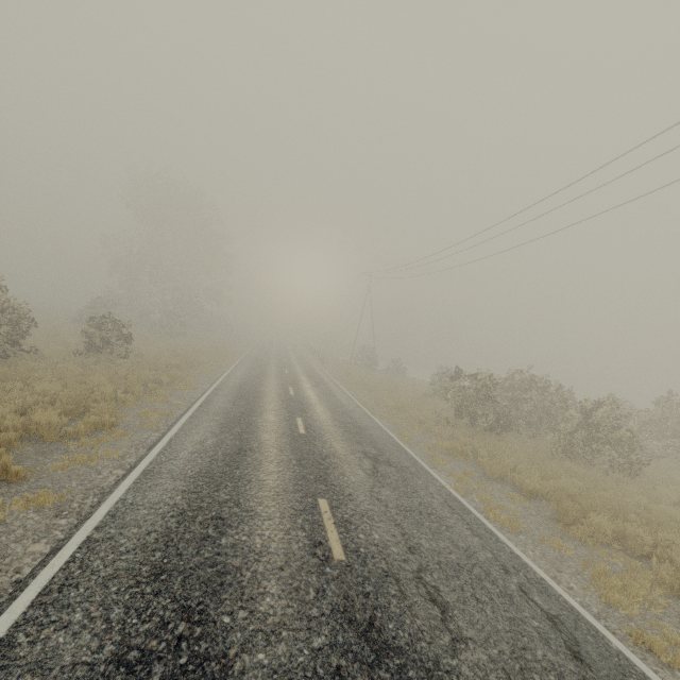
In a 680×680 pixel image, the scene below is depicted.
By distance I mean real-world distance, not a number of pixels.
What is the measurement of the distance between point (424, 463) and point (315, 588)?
6687 mm

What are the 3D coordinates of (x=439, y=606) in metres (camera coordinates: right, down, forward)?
(1.31, 3.52, 4.49)

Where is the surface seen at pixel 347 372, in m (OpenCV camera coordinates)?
(0.73, 2.95, 30.94)

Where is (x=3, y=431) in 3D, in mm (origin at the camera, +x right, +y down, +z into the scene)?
(-7615, 2081, 7699)

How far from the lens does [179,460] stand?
748 cm

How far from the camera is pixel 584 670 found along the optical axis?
3.97 m

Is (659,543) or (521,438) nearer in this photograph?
(659,543)

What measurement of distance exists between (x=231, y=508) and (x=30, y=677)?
10.1 ft

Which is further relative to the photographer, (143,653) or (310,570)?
(310,570)

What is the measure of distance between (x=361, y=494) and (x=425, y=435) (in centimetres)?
798

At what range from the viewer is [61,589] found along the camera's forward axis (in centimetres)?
383

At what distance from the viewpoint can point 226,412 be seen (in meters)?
11.7

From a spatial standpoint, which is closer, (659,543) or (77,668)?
(77,668)

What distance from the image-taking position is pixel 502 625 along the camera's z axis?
14.4ft

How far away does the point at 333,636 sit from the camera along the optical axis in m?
3.73

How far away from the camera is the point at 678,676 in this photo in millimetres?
4402

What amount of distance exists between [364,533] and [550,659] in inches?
110

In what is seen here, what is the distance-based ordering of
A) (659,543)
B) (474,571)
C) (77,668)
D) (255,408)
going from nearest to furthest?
(77,668) < (474,571) < (659,543) < (255,408)

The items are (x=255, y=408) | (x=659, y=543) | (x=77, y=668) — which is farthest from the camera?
(x=255, y=408)

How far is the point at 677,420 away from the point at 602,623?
710 inches

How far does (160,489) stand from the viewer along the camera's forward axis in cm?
621

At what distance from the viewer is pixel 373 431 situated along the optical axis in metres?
12.7

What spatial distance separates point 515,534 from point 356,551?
417cm
